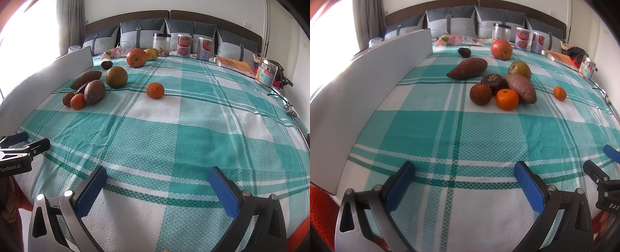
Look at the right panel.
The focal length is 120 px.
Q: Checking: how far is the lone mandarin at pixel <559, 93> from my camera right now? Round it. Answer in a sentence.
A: The lone mandarin at pixel <559, 93> has a depth from the camera of 18 cm.
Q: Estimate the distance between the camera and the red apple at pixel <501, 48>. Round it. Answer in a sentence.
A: The estimated depth of the red apple at pixel <501, 48> from the camera is 27 cm.
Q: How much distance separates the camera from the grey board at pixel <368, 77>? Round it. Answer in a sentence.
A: The image puts the grey board at pixel <368, 77> at a depth of 13 cm.
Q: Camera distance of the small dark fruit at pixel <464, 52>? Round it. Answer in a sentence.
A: The estimated depth of the small dark fruit at pixel <464, 52> from the camera is 30 cm.
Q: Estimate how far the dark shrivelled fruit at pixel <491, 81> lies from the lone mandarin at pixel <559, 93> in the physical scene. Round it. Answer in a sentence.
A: Measured in 3D, the distance from the lone mandarin at pixel <559, 93> to the dark shrivelled fruit at pixel <491, 81> is 15 cm.
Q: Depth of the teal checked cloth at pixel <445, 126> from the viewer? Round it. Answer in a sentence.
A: The camera sees the teal checked cloth at pixel <445, 126> at a depth of 14 cm.
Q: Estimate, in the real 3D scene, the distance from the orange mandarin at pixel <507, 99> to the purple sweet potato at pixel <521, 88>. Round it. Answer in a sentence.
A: The distance from the orange mandarin at pixel <507, 99> to the purple sweet potato at pixel <521, 88> is 3 cm.
